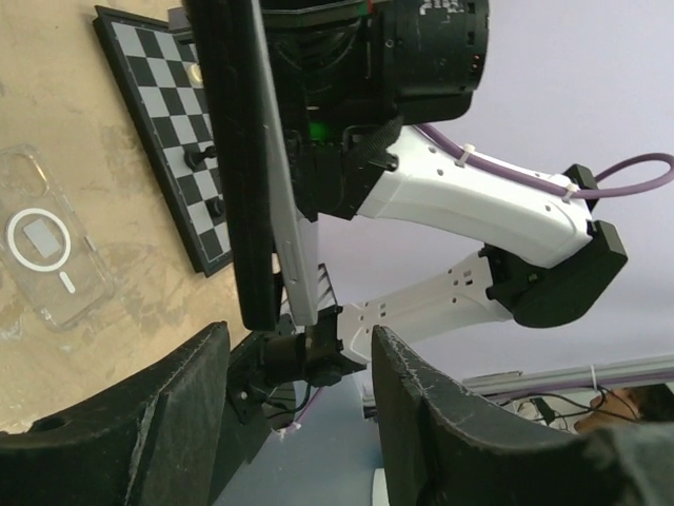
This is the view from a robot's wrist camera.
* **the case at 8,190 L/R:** left
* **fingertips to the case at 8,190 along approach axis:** 8.0 inches
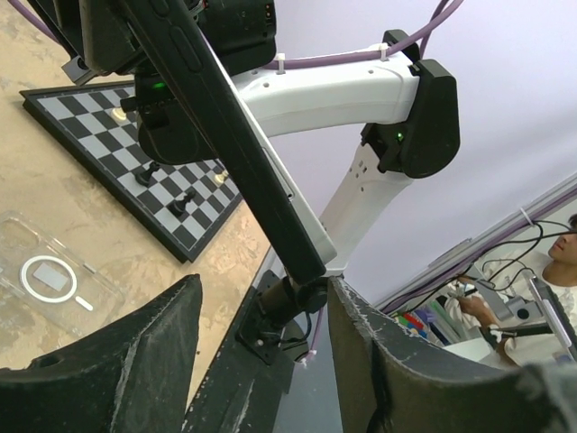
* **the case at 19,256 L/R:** left
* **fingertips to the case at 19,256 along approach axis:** 5.8 inches
